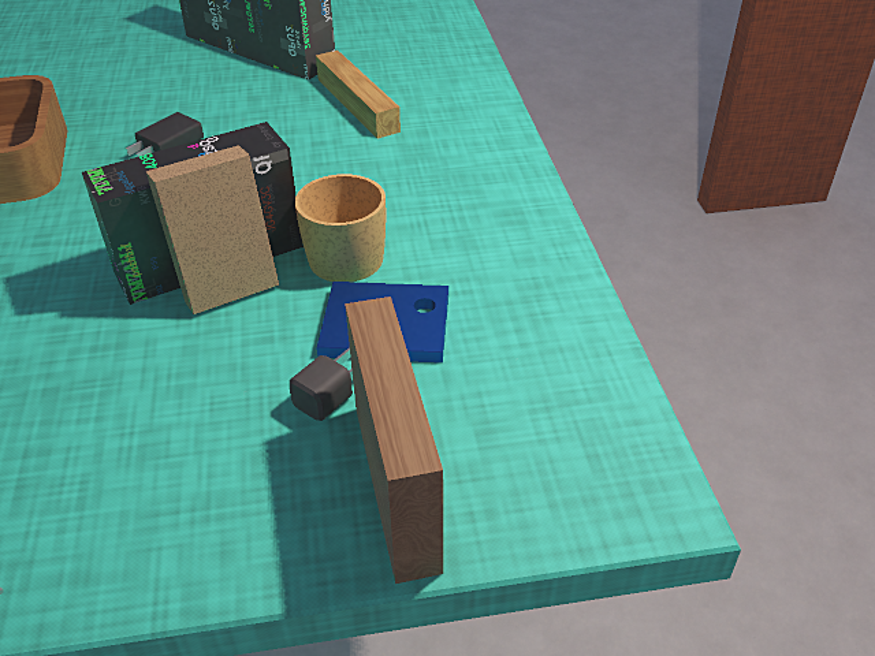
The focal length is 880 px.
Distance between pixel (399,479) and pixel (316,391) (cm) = 12.9
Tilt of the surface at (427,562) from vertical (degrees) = 0
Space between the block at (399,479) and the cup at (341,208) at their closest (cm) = 11.0
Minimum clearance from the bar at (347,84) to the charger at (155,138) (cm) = 12.4
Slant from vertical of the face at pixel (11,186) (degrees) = 0
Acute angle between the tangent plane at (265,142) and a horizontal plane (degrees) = 0
